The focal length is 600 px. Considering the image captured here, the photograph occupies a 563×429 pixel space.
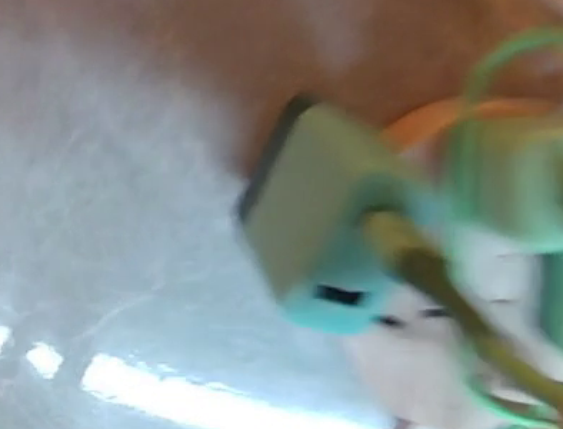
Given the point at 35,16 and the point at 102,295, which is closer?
the point at 35,16

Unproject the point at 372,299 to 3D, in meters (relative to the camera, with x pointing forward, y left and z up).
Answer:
(0.144, -0.022, -0.020)

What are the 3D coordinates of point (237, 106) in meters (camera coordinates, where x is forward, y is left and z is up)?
(0.175, 0.012, 0.031)

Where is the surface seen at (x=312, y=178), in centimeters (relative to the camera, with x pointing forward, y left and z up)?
(14.5, -0.7, 0.9)

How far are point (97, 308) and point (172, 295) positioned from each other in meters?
0.02

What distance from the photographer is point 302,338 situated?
193 millimetres

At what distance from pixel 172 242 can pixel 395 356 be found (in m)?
0.08

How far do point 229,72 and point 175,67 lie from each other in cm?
1.6

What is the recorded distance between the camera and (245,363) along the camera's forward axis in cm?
19.2

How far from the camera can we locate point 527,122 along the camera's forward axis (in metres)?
0.12

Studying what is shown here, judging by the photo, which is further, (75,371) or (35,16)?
(75,371)

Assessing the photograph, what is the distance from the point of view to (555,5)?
184mm

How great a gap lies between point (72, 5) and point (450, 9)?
11.7cm

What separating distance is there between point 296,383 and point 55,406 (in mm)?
82

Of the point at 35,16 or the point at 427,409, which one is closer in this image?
the point at 35,16

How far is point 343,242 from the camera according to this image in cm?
13.4

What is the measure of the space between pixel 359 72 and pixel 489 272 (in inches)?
2.77

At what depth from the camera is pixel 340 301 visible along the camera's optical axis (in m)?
0.14

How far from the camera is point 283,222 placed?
5.97 inches

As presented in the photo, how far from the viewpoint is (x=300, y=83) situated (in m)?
0.18

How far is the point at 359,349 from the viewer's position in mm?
185
